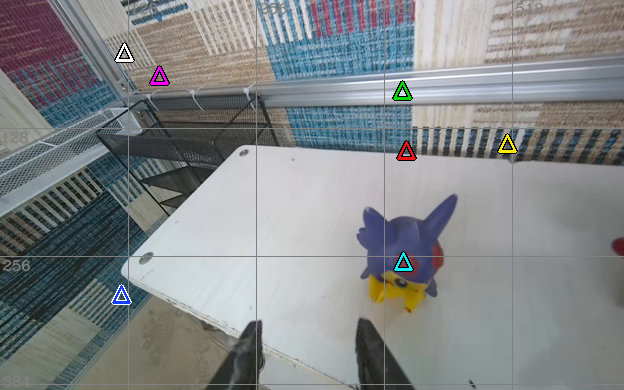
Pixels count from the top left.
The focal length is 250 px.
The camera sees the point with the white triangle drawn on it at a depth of 52.2 centimeters.
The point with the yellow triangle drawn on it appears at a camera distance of 33.3 centimeters.
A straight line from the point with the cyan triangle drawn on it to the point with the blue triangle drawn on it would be 79.9 centimeters long.
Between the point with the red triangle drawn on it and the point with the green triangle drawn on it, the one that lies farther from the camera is the point with the red triangle drawn on it.
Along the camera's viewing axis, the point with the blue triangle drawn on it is 65.6 centimeters out.
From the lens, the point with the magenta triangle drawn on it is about 52.2 centimeters away.
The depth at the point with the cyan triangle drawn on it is 11.5 centimeters.
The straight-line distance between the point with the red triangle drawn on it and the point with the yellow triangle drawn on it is 12.8 centimeters.
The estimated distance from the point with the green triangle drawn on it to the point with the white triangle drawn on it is 57.2 centimeters.
